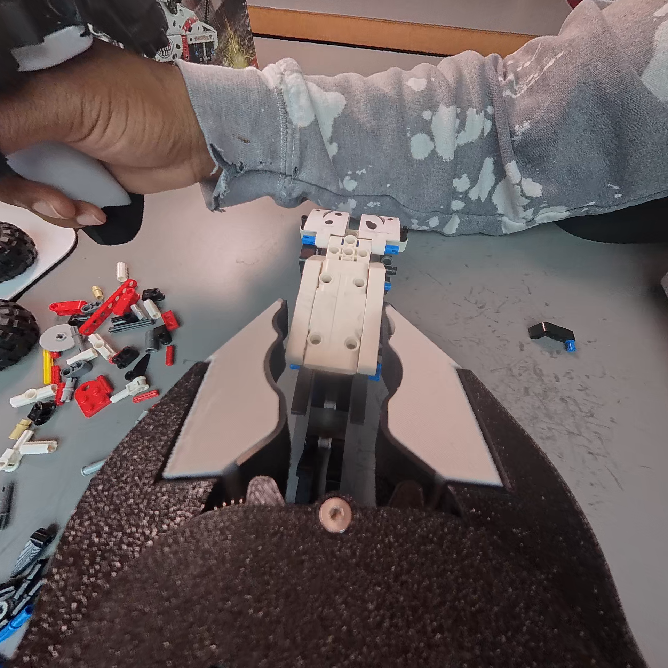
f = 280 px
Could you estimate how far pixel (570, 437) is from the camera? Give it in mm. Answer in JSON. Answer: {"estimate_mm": 188}
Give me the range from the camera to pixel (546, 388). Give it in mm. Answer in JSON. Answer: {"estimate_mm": 204}
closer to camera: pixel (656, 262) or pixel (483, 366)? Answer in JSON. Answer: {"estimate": "pixel (483, 366)"}
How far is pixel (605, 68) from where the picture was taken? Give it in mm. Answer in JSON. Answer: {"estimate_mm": 169}
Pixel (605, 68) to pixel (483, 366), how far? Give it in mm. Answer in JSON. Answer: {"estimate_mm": 196}
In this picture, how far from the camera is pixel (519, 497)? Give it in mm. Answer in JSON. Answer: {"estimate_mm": 58}
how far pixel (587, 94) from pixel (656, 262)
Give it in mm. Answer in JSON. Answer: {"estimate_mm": 185}
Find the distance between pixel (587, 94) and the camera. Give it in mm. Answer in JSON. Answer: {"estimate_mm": 178}
